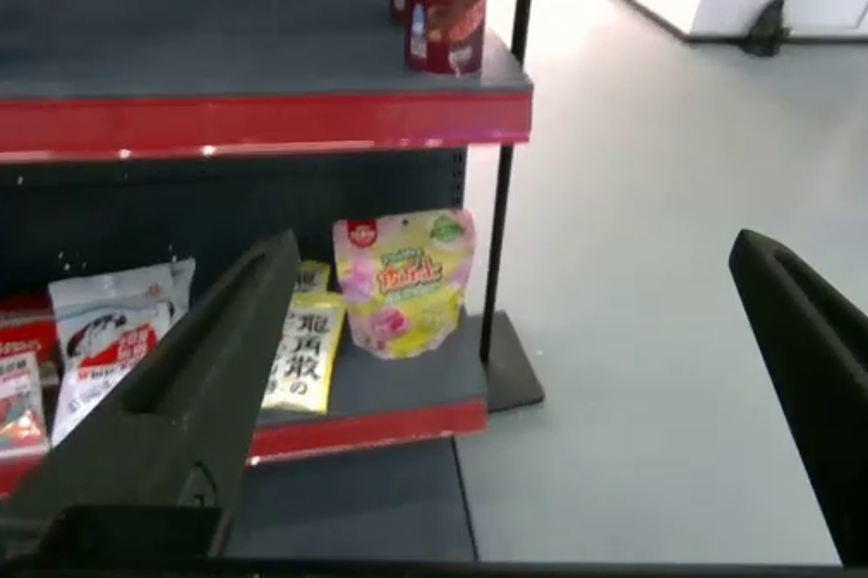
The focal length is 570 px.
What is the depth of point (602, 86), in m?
2.686
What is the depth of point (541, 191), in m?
2.022
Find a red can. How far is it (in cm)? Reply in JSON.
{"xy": [441, 40], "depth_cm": 42.9}
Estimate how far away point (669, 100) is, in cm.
265.7
